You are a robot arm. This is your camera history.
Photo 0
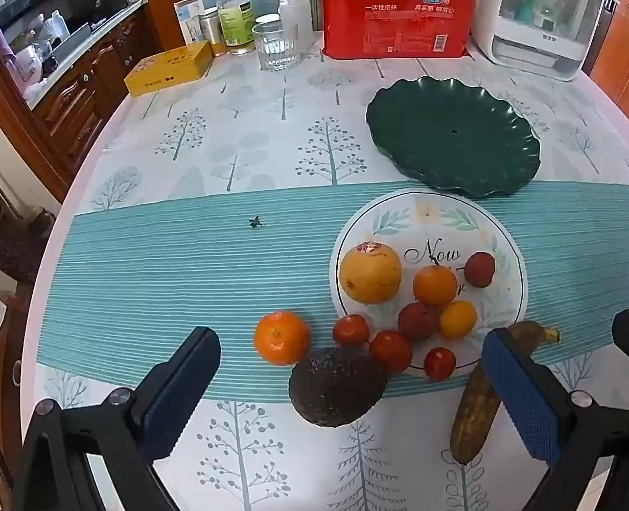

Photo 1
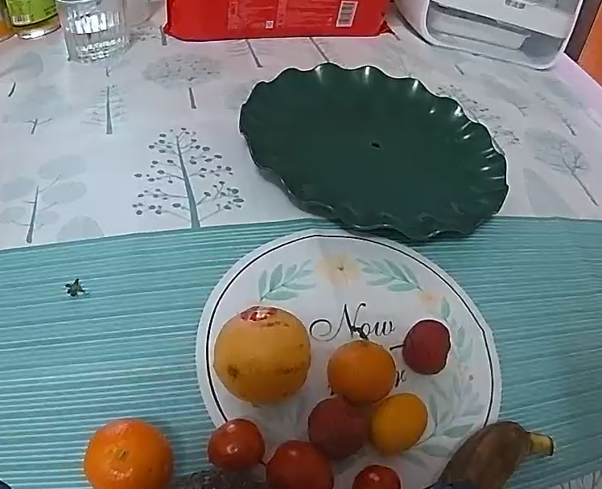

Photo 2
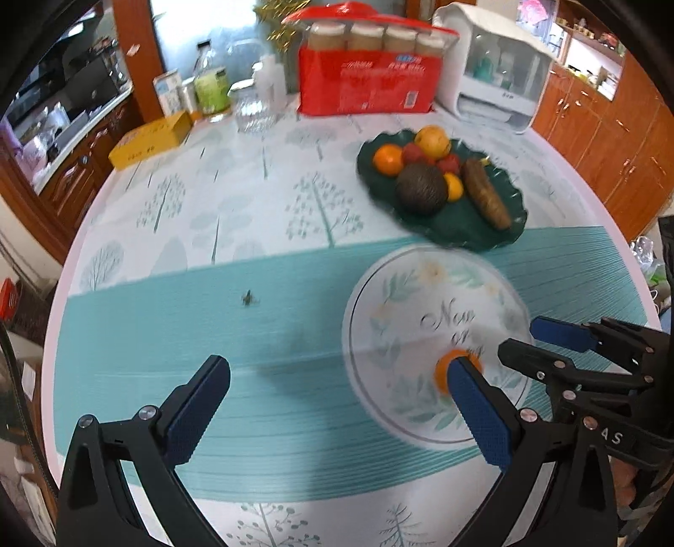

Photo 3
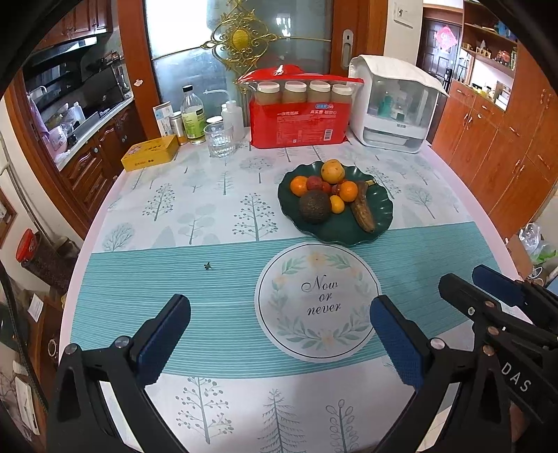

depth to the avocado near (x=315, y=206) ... 14 inches
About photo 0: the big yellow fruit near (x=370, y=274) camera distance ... 10 inches
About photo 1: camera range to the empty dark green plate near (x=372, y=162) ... 17 inches
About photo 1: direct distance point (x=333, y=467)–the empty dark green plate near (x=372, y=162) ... 11 inches
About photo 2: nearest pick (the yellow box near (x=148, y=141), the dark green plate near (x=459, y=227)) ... The dark green plate
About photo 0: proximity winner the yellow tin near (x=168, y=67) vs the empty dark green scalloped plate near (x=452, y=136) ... The empty dark green scalloped plate
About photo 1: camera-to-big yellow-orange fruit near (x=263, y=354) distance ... 10 inches
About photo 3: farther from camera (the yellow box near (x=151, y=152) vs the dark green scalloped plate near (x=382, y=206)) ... The yellow box
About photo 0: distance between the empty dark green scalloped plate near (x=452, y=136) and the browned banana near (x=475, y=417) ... 13 inches
